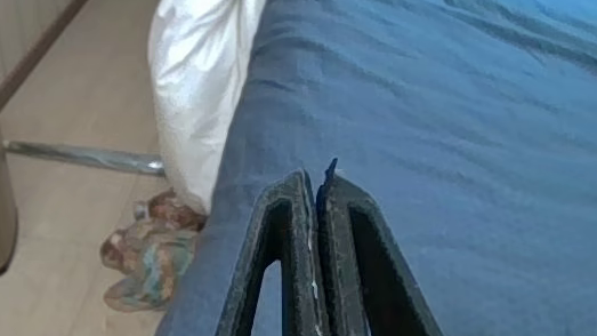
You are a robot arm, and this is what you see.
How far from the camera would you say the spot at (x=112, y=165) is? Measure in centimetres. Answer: I'd say 159.0 centimetres.
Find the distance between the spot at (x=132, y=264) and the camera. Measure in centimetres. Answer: It's 136.6 centimetres away.
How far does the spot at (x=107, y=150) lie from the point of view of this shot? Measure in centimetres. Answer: Roughly 164.9 centimetres from the viewpoint.
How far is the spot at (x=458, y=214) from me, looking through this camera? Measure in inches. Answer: 20.0 inches from the camera.
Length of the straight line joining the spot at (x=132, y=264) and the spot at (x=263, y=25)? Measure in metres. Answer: Approximately 0.695 metres.
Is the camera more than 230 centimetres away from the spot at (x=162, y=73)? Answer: no
